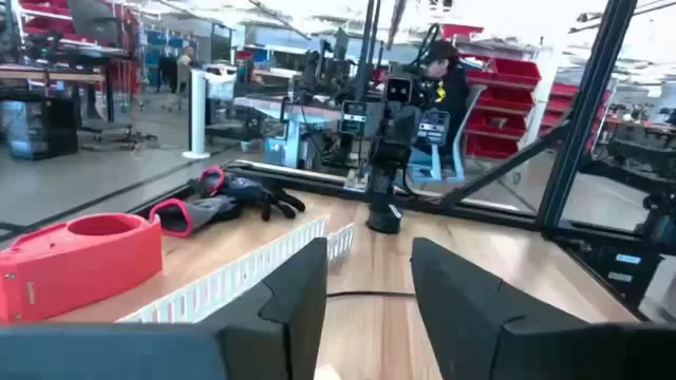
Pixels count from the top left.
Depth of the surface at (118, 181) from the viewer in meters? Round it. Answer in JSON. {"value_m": 2.7}
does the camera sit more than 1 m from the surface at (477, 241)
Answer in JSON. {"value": false}
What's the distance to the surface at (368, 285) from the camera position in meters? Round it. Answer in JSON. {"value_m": 0.5}
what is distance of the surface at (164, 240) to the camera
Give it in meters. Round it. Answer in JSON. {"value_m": 0.5}
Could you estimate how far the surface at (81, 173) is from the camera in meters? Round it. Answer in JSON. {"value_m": 2.8}
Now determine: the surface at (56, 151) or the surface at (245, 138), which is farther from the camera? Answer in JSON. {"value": "surface at (245, 138)"}
